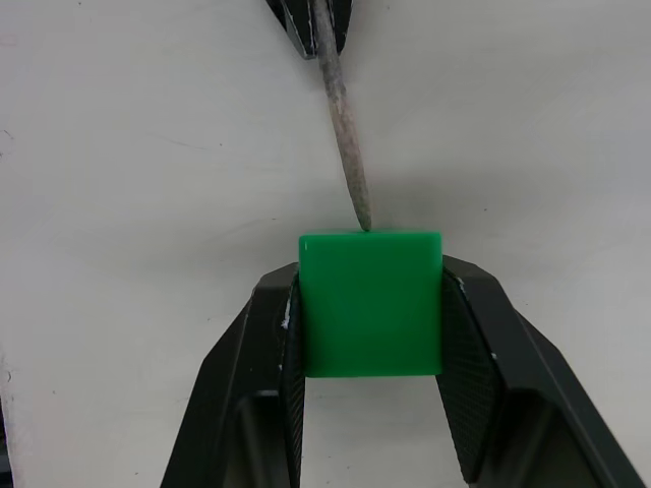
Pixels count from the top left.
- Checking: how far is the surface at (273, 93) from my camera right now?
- 0.104 m
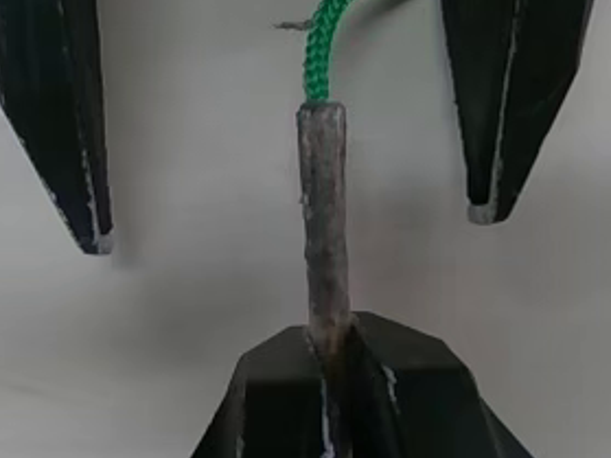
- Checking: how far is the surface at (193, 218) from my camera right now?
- 0.108 m
